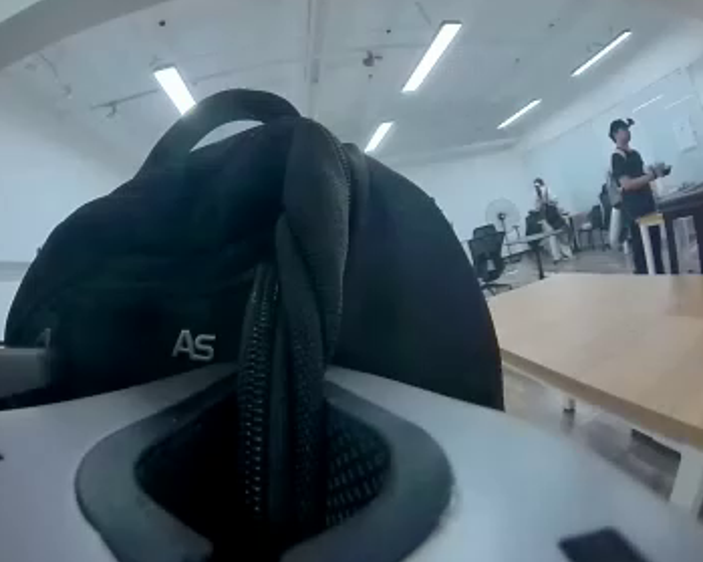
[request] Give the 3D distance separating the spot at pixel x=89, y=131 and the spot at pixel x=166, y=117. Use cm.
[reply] Around 104.5 cm, point to point.
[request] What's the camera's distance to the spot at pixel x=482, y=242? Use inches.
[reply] About 160.6 in.
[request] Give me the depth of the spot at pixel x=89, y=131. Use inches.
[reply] Estimated at 99.1 in.
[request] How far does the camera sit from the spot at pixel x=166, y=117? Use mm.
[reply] Around 3148 mm.
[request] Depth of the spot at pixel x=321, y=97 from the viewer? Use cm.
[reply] Estimated at 427.6 cm.
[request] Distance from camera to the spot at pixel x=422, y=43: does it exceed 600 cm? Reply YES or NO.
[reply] NO.
